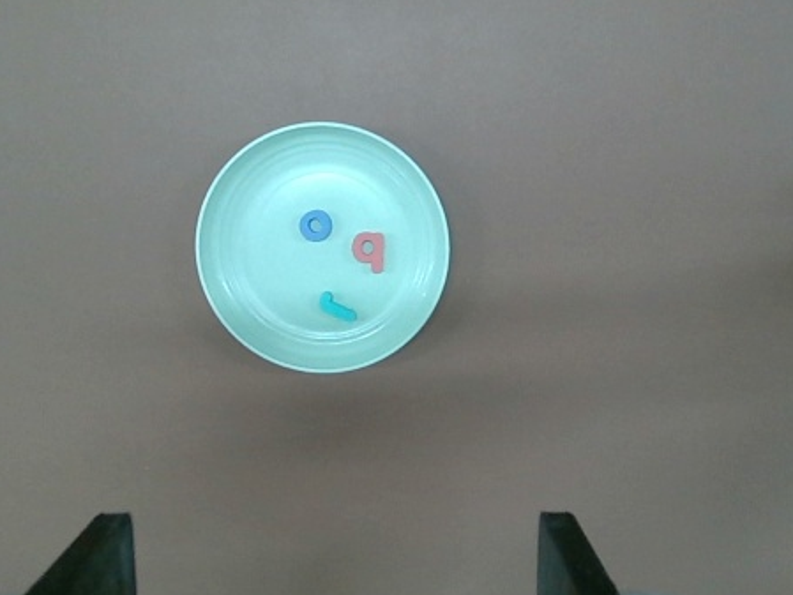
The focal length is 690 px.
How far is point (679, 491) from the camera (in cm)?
59.5
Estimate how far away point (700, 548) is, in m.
0.603
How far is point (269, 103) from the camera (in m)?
0.538
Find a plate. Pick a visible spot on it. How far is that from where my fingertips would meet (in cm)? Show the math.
Where the fingertips would meet: at (338, 527), depth ~ 16.4 cm
Plate: at (324, 242), depth ~ 55.1 cm
Ahead = object depth - fingertip depth = 55.1 - 16.4 = 38.7 cm
Right of the fingertips ~ -3.6 cm
Down from the fingertips ~ -8.3 cm
Distance = sqrt(ahead**2 + right**2 + down**2) = sqrt(38.7**2 + (-3.6)**2 + (-8.3)**2) = 39.7 cm
